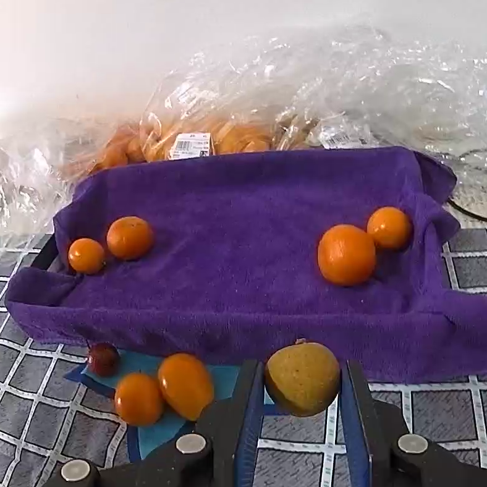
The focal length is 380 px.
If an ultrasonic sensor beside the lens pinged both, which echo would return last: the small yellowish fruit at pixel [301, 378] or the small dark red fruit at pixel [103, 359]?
the small dark red fruit
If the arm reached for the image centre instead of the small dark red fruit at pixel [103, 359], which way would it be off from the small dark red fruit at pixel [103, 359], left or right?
right
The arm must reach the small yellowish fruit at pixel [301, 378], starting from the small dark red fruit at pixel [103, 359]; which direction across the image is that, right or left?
right
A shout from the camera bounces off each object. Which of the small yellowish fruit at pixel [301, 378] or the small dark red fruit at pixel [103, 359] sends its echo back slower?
the small dark red fruit
